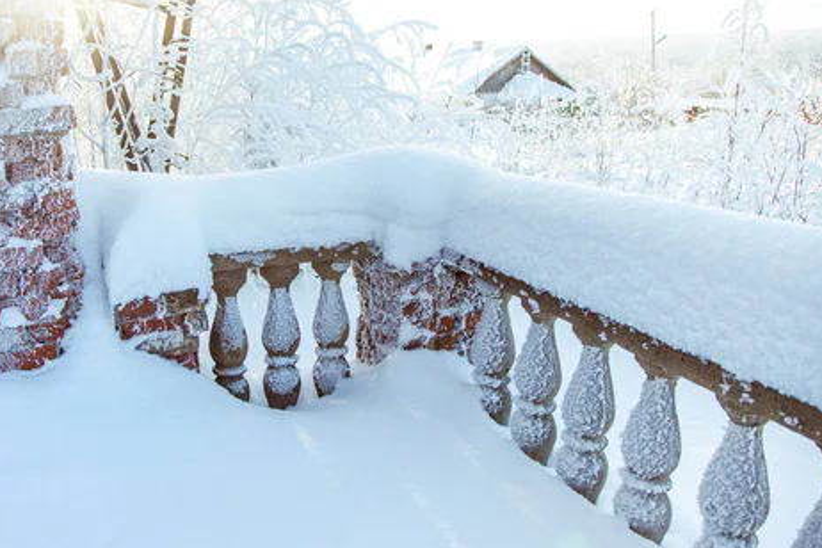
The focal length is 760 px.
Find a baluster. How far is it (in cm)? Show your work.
Pixel: (650, 456)
Edges: (643, 536), (659, 363)
Size in the image = sqrt((659 - 643)**2 + (536 - 363)**2) = 174 px
True size ~ 57.0 cm
Distance = focal length * true size / size in the image = 760 * 57.0 / 174 = 249.0 cm
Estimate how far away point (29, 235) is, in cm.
304.5
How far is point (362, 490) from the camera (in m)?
2.749
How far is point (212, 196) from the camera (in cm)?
324.5
